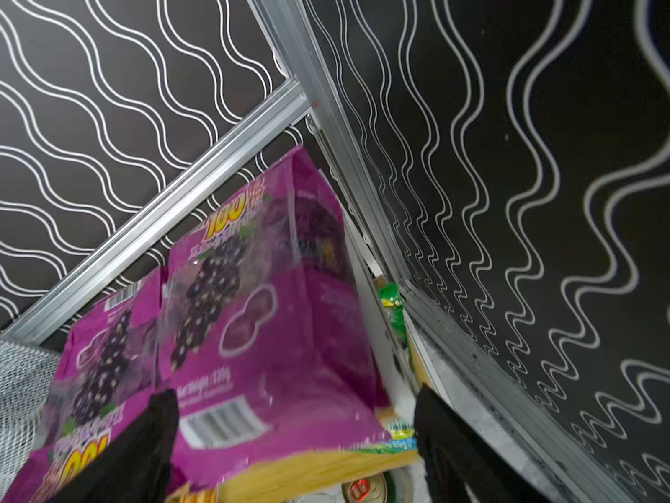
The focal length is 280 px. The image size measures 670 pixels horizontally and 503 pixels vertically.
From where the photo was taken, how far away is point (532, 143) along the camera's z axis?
0.500 ft

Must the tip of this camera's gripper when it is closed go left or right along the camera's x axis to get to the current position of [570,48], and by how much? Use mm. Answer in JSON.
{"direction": "right", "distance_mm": 98}

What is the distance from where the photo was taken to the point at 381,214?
0.47m

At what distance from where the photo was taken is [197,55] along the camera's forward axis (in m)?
0.26

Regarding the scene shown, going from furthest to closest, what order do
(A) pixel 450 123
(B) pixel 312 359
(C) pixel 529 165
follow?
1. (A) pixel 450 123
2. (C) pixel 529 165
3. (B) pixel 312 359

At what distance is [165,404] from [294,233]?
0.287 feet

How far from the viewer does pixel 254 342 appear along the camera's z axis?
123 millimetres

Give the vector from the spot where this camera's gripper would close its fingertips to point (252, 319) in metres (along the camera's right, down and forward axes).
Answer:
(-0.025, -0.018, 0.035)

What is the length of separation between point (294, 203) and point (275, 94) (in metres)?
0.22

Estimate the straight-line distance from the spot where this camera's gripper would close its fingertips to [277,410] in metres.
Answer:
0.03

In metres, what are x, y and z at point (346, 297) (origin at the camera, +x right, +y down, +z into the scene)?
(0.004, 0.021, 0.141)

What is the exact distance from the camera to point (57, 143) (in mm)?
243

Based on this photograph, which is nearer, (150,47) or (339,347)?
(339,347)

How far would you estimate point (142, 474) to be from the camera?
0.07 m

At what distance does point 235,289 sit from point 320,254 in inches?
1.99

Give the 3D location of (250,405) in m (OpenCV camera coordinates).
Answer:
(-0.037, 0.062, 0.120)

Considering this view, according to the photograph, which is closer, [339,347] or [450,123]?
[339,347]

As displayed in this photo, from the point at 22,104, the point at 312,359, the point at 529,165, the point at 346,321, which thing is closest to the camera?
the point at 312,359

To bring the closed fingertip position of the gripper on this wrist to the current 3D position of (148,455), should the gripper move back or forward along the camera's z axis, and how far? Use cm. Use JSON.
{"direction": "back", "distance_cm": 2.3}

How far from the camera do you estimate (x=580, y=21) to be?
105 millimetres

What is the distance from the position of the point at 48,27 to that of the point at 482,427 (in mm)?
629

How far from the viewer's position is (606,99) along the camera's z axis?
11.4 centimetres

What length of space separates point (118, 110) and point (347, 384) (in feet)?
1.05

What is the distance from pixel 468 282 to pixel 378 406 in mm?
262

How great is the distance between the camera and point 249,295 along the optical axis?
13.9 centimetres

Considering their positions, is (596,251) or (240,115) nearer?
(596,251)

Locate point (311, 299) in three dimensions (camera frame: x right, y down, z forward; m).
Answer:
(-0.011, 0.020, 0.124)
